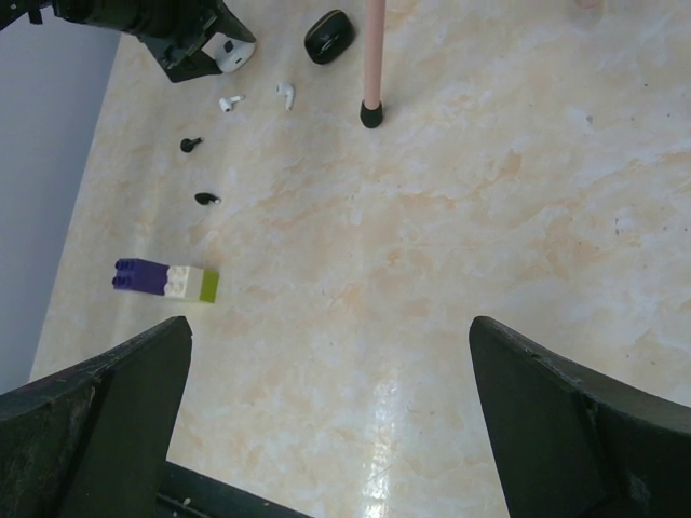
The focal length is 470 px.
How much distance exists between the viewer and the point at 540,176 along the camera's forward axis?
0.328m

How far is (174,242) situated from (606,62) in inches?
18.25

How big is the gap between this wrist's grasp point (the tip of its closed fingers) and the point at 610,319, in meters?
0.212

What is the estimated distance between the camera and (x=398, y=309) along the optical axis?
36.4cm

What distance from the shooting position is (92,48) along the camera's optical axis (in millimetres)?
820

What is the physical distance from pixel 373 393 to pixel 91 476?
0.936ft

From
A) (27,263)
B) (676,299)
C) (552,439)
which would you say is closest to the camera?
(552,439)

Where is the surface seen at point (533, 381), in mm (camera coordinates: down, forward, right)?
(27, 101, 41)

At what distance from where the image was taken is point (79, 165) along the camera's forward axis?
79.5cm

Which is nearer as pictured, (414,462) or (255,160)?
(414,462)

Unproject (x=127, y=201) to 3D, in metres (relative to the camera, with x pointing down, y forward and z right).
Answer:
(-0.080, 0.641, -0.301)

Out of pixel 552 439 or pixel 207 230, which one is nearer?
pixel 552 439

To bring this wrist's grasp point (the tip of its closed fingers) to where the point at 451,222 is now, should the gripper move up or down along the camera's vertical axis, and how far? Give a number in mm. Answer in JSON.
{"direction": "up", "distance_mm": 49}

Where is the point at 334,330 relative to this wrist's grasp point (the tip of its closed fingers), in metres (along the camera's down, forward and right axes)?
(0.039, 0.244, -0.005)

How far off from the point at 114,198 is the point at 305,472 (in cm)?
49.1

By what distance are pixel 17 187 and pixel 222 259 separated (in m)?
0.454

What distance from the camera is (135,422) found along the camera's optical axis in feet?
0.348

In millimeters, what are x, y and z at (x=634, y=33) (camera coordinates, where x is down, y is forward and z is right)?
(-154, 318, 197)

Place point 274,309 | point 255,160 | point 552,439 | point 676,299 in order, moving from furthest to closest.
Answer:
point 255,160 → point 274,309 → point 676,299 → point 552,439

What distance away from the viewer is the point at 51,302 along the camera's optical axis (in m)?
0.693

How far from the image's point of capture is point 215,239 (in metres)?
0.512

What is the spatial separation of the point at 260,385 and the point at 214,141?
0.990 feet

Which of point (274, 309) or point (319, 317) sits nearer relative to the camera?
point (319, 317)

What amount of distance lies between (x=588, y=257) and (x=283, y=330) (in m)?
0.255

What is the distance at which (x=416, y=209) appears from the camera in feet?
1.242

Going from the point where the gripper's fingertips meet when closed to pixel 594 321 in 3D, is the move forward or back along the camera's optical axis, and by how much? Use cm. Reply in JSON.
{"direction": "forward", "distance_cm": 13.7}

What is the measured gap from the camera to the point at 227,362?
1.487ft
